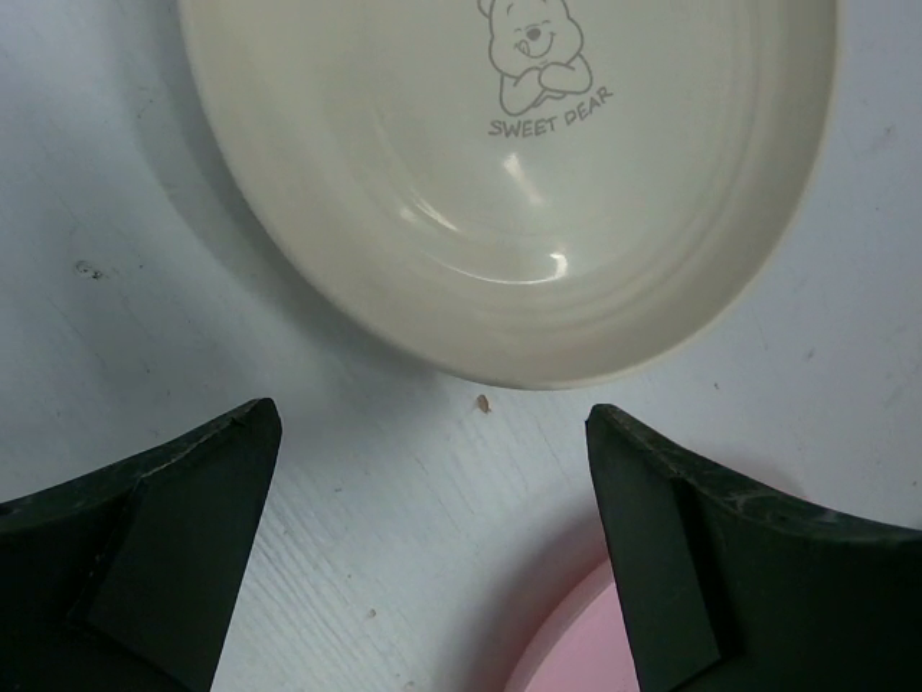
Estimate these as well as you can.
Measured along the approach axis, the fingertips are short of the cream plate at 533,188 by 2.9 inches.
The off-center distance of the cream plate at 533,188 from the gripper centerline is 1.2 inches right.
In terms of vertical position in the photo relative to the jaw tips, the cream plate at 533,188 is further up.
